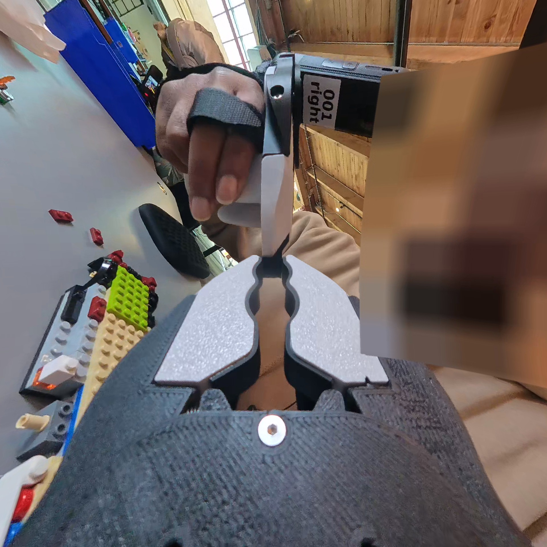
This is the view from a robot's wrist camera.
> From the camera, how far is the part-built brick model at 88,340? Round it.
13 centimetres.
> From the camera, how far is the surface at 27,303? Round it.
13 centimetres.
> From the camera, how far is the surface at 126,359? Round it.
7 centimetres.
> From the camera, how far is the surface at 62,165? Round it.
23 centimetres.
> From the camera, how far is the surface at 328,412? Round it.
6 centimetres.
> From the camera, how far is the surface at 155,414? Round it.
6 centimetres.
